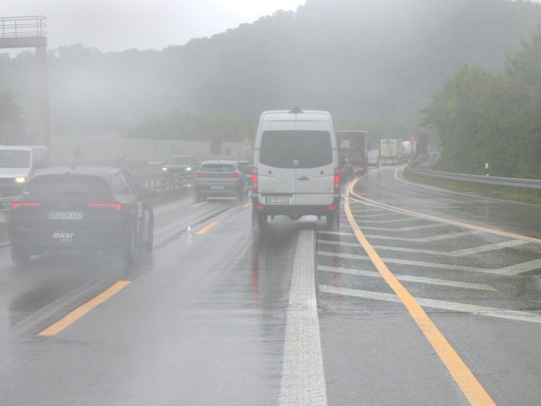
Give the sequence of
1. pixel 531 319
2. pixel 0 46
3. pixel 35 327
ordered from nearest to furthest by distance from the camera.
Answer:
pixel 531 319 < pixel 35 327 < pixel 0 46

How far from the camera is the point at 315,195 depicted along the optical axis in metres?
32.4

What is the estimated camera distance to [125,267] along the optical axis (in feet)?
68.5

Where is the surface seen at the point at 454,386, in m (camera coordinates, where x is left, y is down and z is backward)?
(-1.26, 1.25, -10.25)

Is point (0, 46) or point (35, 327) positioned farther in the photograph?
point (0, 46)

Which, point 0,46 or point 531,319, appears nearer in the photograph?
point 531,319

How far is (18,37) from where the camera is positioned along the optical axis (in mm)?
76074

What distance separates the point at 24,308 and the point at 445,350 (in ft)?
32.2

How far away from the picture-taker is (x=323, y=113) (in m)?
32.3

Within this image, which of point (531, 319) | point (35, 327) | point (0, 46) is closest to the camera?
point (531, 319)

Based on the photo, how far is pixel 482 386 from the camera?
403 inches

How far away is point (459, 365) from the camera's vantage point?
446 inches

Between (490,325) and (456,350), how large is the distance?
2.09 meters

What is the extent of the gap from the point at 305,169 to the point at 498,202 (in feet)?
112

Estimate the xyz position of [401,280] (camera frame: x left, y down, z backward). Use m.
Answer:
(-1.68, 0.99, -19.27)

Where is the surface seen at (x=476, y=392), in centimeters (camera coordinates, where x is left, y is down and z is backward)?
(-137, 125, -998)

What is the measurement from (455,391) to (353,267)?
2209cm

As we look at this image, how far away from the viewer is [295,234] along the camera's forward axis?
32419mm

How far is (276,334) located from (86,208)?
1194 cm

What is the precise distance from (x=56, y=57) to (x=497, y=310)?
6262cm

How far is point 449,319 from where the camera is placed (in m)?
14.4

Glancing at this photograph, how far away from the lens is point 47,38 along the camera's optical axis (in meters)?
76.1
